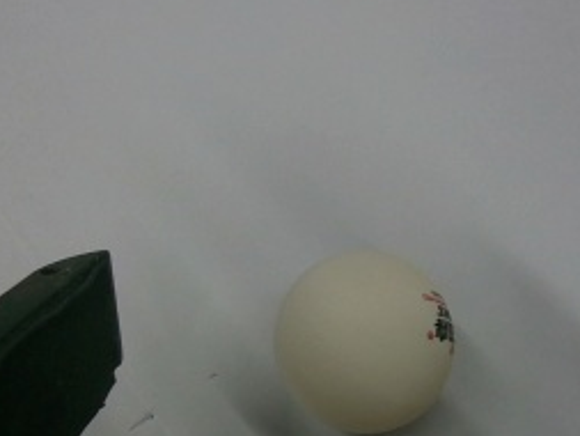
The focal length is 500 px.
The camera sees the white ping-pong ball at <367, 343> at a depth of 9.6 centimeters.
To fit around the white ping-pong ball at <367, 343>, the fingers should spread 3.6 centimeters.
